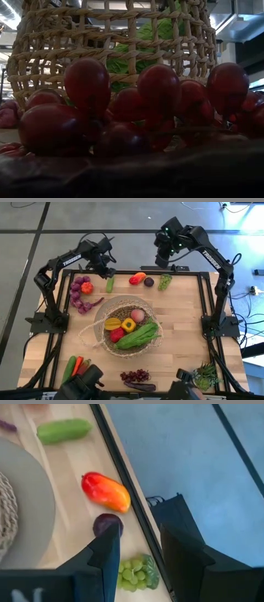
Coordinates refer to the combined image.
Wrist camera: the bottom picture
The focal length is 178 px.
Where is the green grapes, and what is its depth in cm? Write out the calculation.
Location: (135, 572)
Edges: (138, 554), (138, 589)
Size in the image = 589 - 554 = 35 px
True size ~ 7.4 cm
Depth = focal length * true size / size in the image = 178 * 7.4 / 35 = 37.6 cm
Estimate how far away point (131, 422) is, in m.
1.405
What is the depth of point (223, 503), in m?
1.349
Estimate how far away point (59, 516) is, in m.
0.401
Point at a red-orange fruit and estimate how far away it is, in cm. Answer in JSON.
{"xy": [105, 491], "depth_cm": 37.3}
